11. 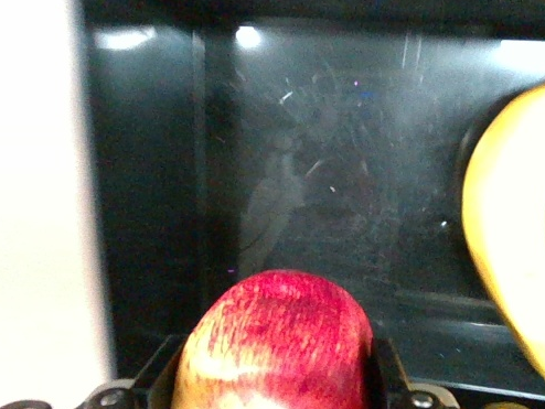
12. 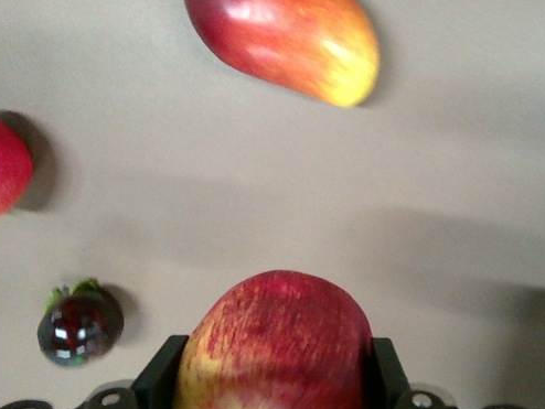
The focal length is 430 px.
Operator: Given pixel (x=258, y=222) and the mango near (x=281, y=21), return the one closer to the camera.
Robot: the mango near (x=281, y=21)
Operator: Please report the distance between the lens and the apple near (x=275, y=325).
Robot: 13.2 cm
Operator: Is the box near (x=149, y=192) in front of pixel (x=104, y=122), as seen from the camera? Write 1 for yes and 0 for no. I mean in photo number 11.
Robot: 0
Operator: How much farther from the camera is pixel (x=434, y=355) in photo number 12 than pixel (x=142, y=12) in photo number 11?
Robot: 12.0 cm
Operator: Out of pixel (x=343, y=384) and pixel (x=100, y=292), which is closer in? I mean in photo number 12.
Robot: pixel (x=343, y=384)
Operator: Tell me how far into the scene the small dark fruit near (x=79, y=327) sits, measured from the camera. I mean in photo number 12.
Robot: 33.2 cm
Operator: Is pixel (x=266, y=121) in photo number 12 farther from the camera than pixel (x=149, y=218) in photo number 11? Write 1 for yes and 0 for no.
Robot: 1
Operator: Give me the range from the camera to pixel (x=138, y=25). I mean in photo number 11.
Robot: 19.6 cm
